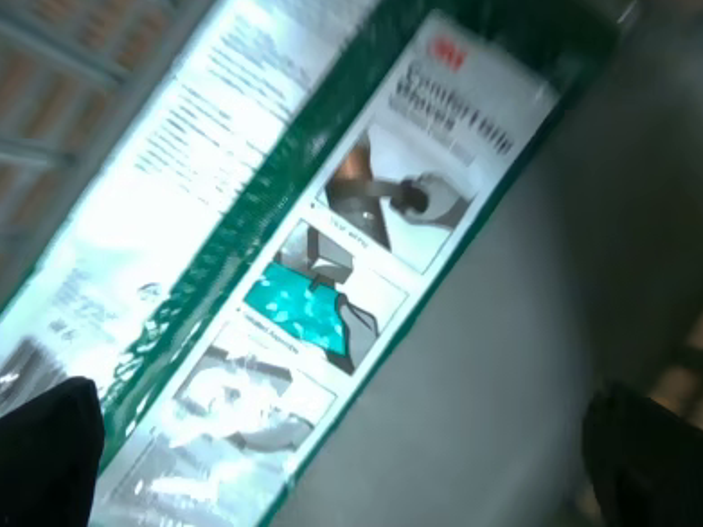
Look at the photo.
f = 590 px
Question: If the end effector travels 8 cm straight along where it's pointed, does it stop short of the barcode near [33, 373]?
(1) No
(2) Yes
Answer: 2

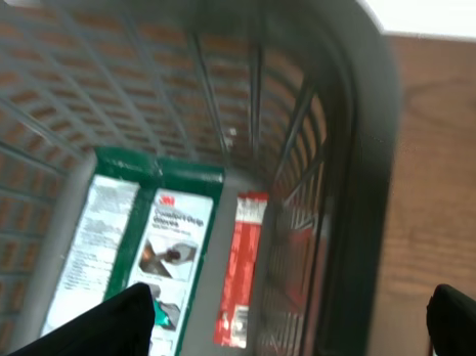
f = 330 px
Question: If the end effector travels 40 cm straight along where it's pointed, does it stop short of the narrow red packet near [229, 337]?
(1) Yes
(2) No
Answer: 2

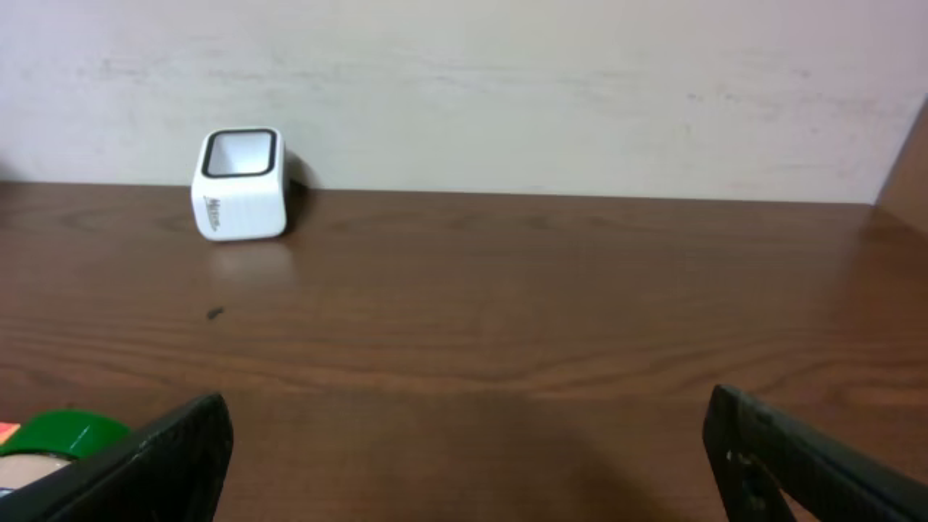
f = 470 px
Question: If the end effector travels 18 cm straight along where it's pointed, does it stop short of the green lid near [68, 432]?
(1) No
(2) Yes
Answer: 1

